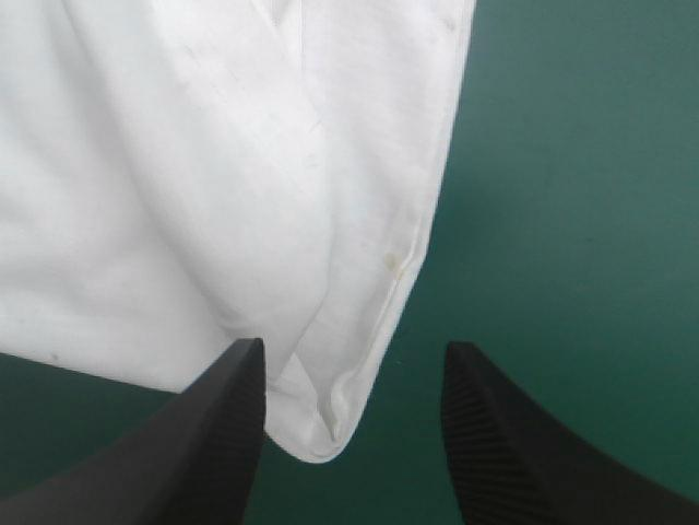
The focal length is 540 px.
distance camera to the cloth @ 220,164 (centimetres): 16.1
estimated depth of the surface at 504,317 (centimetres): 18.4
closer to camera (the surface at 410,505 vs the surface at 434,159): surface at 434,159
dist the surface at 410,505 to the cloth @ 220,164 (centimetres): 14.4
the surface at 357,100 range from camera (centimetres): 16.7
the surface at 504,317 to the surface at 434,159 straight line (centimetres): 6.0
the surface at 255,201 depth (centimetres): 16.3
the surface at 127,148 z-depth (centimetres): 16.2
